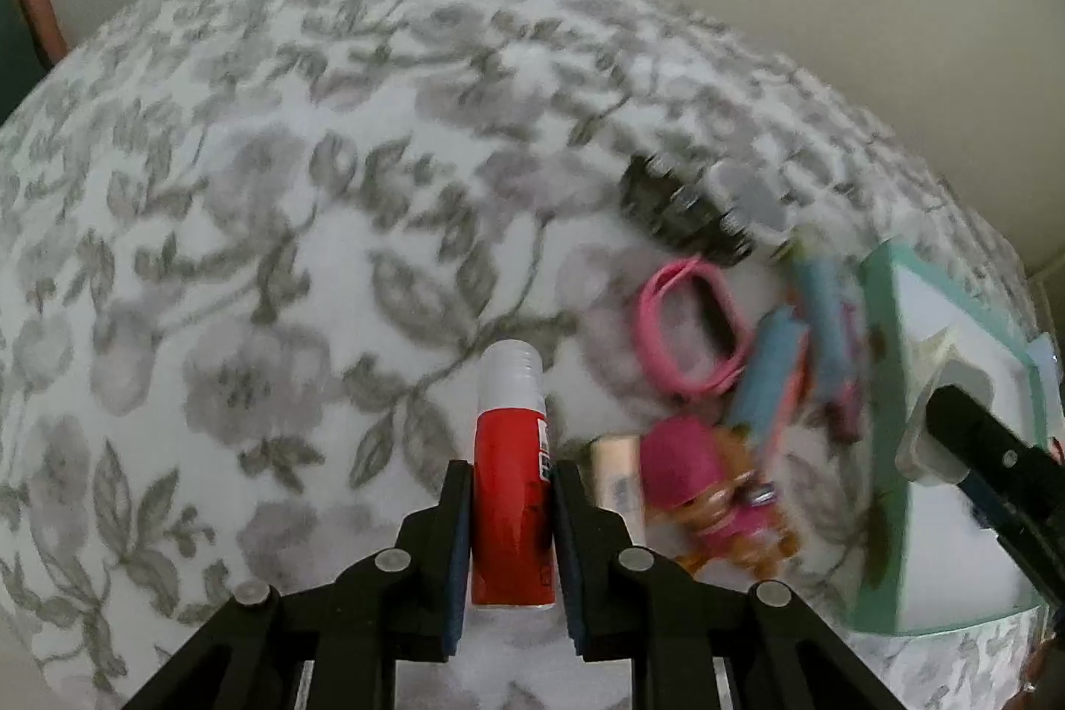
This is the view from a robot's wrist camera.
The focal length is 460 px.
| farther of the floral bedspread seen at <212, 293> and the red bottle | floral bedspread |
| width (the red bottle) (cm) | 2 |
| 3D distance between the red bottle seen at <510, 515> and the floral bedspread seen at <212, 293> (cm) | 17 |
